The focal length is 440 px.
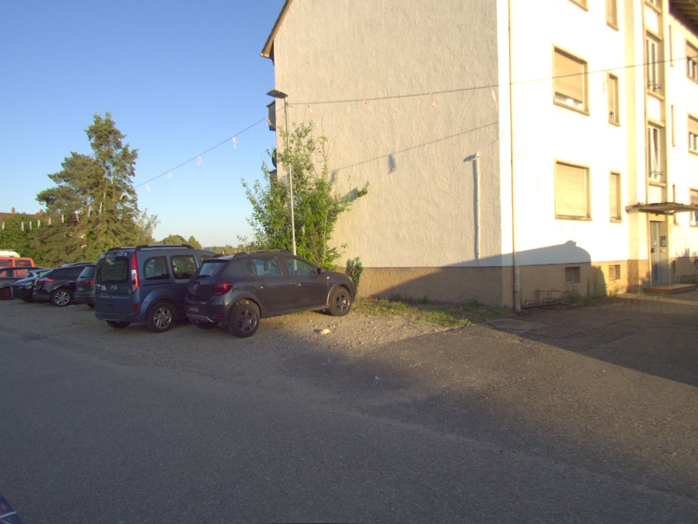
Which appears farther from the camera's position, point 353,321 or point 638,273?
point 638,273

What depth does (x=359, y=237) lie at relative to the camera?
13395 millimetres

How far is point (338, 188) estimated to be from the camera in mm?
14160

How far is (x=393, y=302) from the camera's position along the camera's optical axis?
11.5 meters

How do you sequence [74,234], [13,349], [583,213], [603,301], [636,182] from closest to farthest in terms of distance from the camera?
[13,349]
[603,301]
[583,213]
[636,182]
[74,234]

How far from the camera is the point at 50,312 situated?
13587mm

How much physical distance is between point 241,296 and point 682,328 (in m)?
7.54

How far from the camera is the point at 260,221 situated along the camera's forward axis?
12555mm

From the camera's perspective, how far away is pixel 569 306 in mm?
10234

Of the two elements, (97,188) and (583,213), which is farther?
(97,188)

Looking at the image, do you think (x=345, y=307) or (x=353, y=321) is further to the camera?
(x=345, y=307)

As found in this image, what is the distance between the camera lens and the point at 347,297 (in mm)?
10021

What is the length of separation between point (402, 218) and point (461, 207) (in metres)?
1.90

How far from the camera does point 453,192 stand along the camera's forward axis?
1066 cm

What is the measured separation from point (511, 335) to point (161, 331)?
6845mm

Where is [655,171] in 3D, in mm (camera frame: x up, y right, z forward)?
(2832, 9792, 14758)

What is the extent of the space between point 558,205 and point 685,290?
595 cm

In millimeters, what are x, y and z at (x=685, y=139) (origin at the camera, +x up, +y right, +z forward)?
(4414, 12372, 17036)

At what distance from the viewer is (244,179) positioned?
14.3m

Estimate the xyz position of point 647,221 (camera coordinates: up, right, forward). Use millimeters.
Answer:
(1186, 8980, 13855)

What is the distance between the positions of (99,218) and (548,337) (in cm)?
5369

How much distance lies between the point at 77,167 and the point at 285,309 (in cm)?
6062

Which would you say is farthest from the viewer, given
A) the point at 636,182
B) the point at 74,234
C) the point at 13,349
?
the point at 74,234
